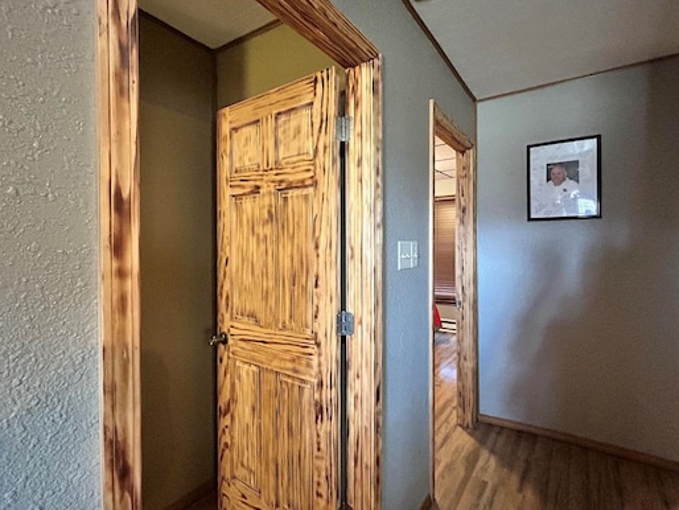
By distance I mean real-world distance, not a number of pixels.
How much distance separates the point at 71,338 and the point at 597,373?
9.14 ft

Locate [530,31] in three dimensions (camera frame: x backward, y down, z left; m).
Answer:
(-1.76, -1.19, -1.02)

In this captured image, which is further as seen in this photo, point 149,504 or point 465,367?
point 465,367

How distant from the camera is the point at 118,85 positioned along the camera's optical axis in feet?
1.95

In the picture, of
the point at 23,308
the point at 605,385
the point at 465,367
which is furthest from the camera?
the point at 465,367

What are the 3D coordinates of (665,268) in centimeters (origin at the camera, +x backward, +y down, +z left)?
(-197, 8, -198)

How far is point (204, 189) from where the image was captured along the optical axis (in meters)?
2.06

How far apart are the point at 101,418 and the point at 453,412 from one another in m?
2.84

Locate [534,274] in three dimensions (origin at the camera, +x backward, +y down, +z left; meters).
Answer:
(-2.42, 0.14, -1.41)

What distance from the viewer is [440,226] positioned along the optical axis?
19.6 feet

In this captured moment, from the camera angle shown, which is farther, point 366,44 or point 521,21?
point 521,21

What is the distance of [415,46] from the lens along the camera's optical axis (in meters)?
1.67

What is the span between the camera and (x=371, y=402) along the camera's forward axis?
1.34m

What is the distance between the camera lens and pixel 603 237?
7.07 feet

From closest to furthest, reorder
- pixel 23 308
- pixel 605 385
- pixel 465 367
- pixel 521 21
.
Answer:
pixel 23 308 → pixel 521 21 → pixel 605 385 → pixel 465 367

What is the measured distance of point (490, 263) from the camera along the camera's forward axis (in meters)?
2.63

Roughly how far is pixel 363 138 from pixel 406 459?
57.2 inches

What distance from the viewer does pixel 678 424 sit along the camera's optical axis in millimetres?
1970

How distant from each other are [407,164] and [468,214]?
3.94 feet

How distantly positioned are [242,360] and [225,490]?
2.36ft

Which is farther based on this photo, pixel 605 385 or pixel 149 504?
pixel 605 385

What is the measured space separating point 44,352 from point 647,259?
2.77 metres

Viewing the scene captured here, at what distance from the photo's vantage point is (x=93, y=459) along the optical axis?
1.98ft
